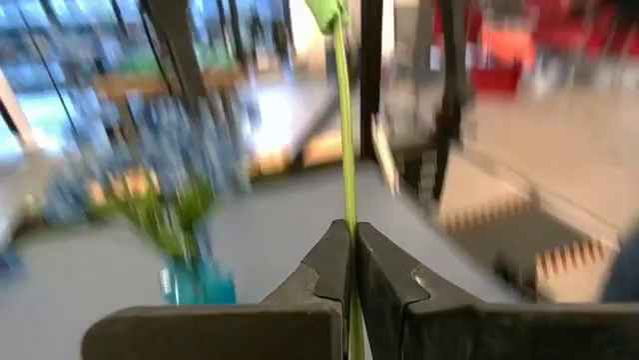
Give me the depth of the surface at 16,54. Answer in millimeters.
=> 2914 mm
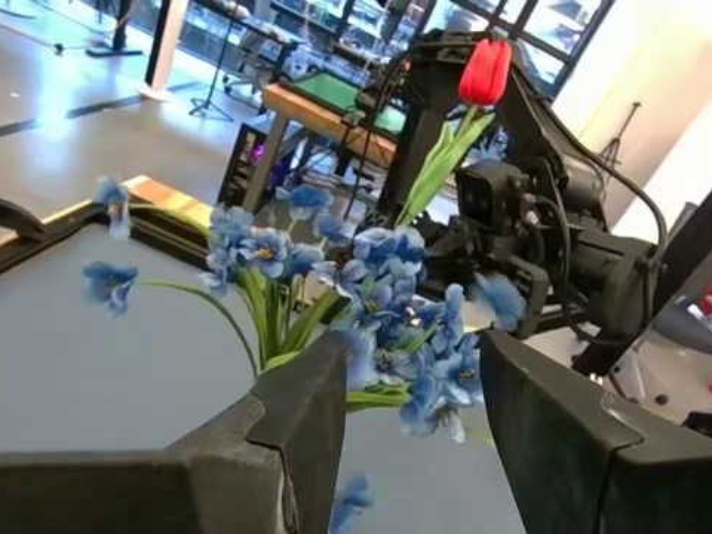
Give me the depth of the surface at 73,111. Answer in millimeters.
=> 2887 mm
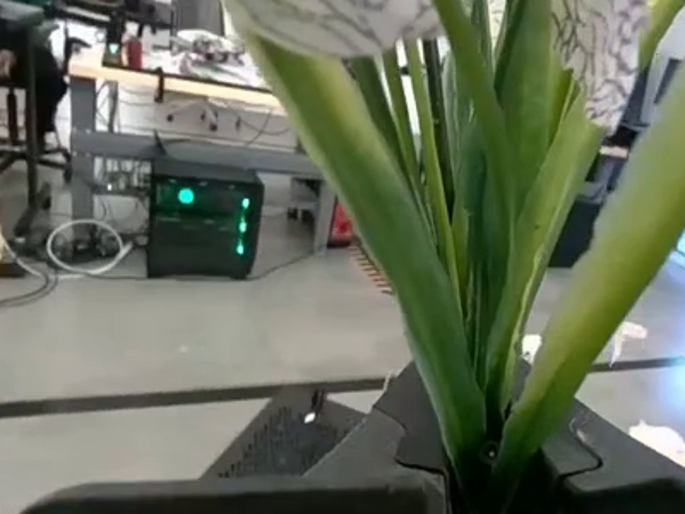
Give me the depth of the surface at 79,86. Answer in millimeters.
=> 2536 mm
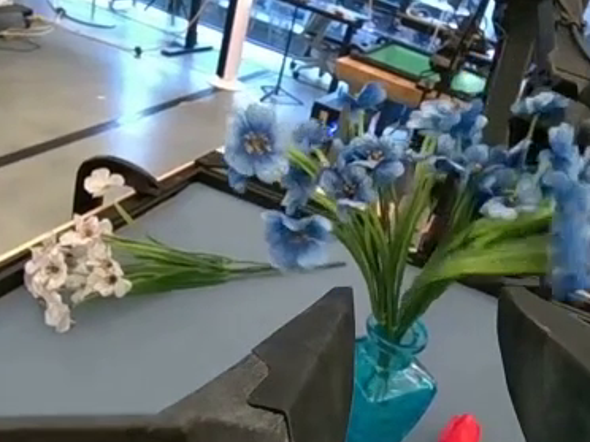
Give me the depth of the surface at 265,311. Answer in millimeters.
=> 549 mm
